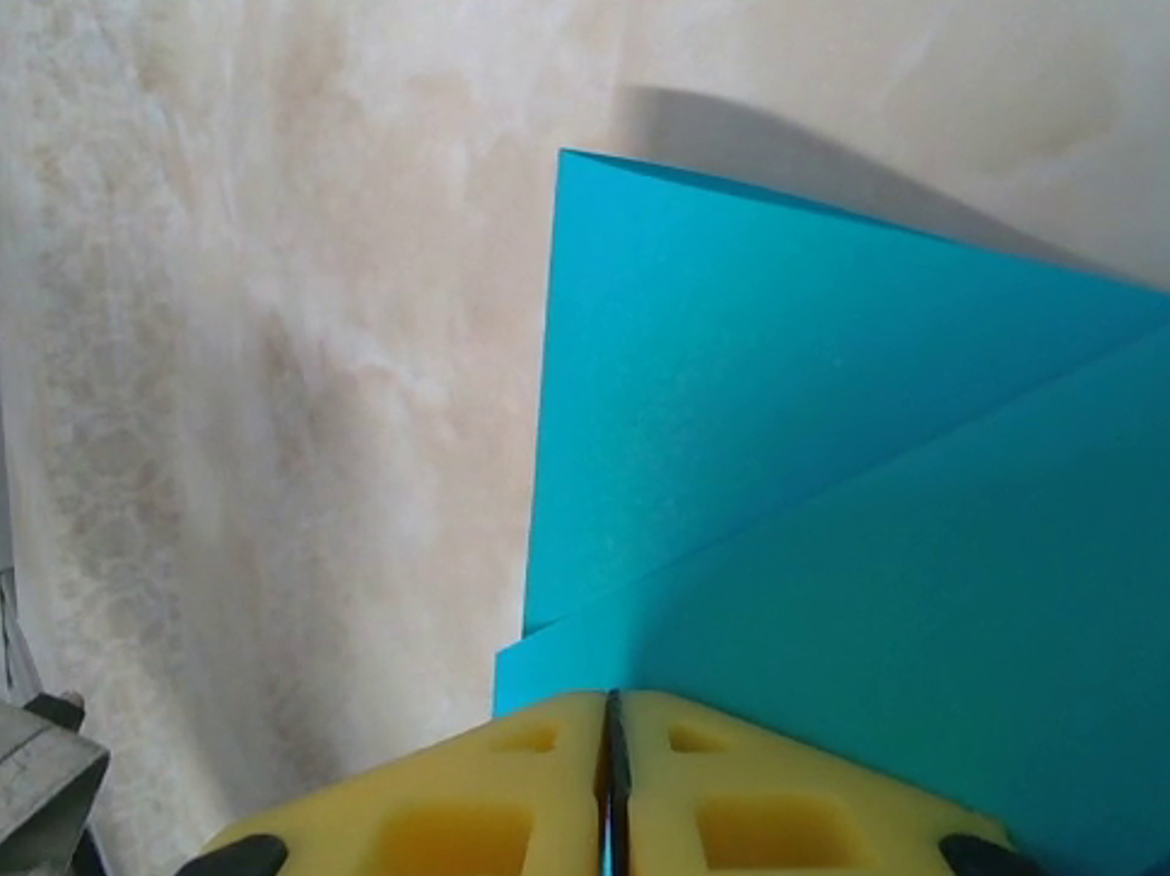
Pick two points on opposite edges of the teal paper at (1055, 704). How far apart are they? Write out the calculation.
Real span ≈ 2.9 cm
Edge pixels: (930, 445), (1137, 875)
Span in pixels = √((1137 − 930)² + (875 − 445)²) = 477 px
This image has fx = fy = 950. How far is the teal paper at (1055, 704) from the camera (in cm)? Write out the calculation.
Distance = focal length × real span ÷ span in pixels = 950 × 2.9 ÷ 477 = 5.8 cm
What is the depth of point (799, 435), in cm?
7.5
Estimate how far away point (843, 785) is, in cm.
7.0
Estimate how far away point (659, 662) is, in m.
0.088
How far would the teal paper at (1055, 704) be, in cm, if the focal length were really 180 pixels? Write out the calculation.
Distance = focal length × real span ÷ span in pixels = 180 × 2.9 ÷ 477 = 1.1 cm
